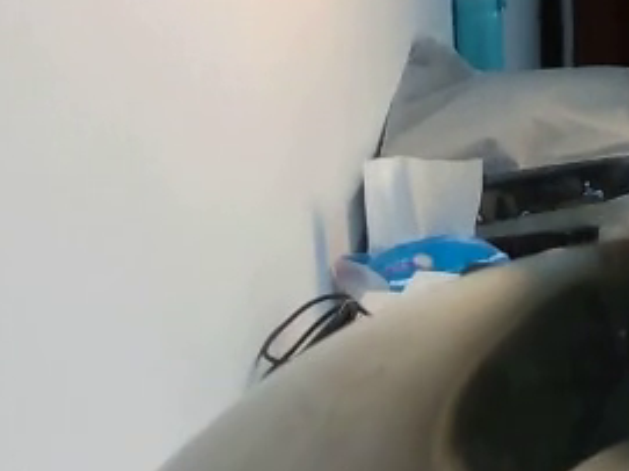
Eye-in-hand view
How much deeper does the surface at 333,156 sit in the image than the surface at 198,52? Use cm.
The surface at 333,156 sits 30.7 cm further back.
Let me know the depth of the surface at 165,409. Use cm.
Close to 88.6 cm.
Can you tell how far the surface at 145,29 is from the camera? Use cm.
Approximately 86.5 cm.
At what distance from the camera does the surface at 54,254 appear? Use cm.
74.6 cm.
